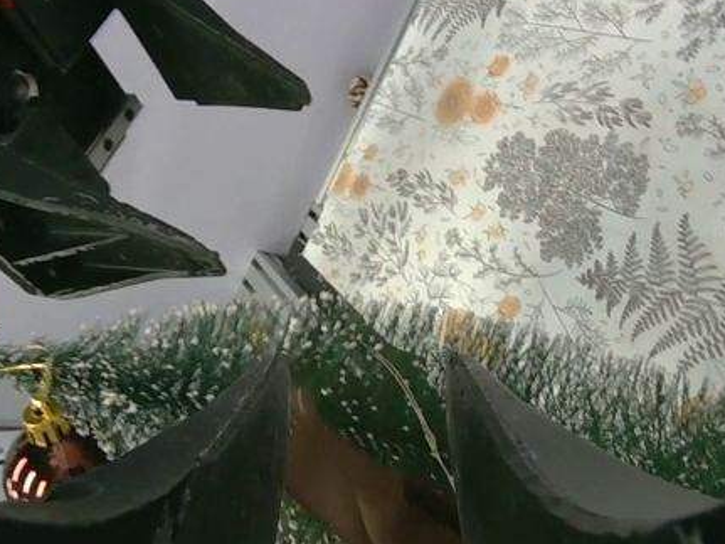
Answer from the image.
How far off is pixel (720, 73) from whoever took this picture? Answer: ~0.437 metres
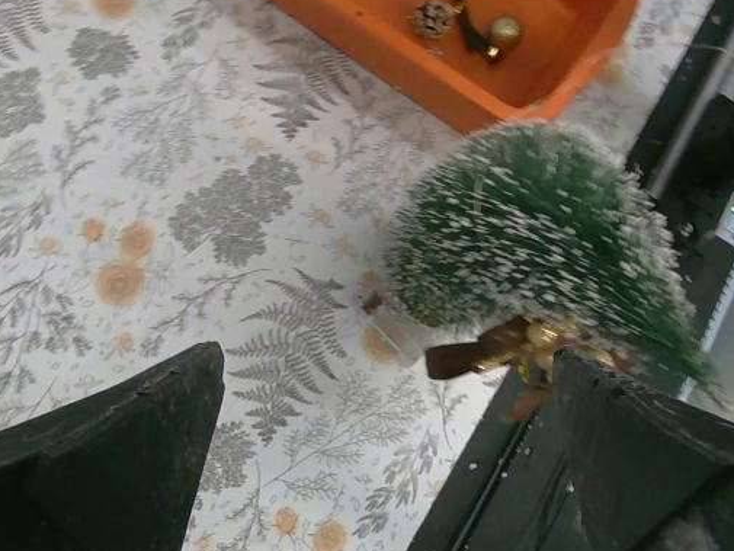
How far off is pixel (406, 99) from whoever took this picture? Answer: ~0.591 metres
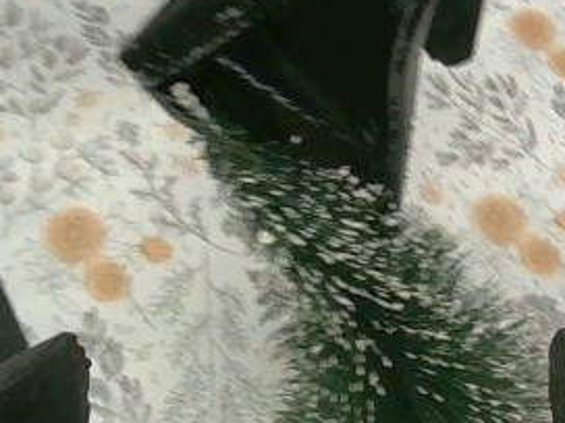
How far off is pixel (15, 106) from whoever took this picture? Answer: ~0.596 metres
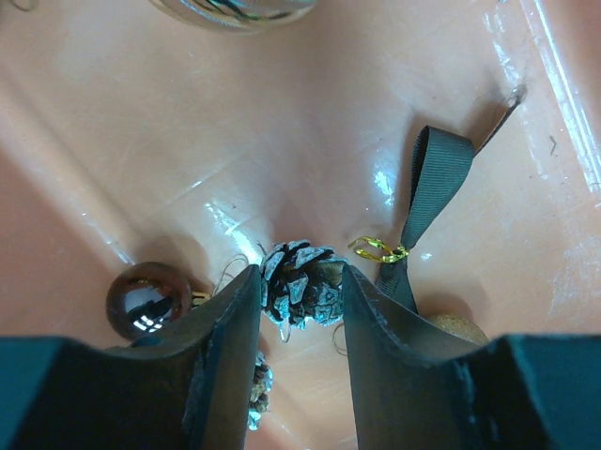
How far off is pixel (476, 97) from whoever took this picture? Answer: ~0.153 metres
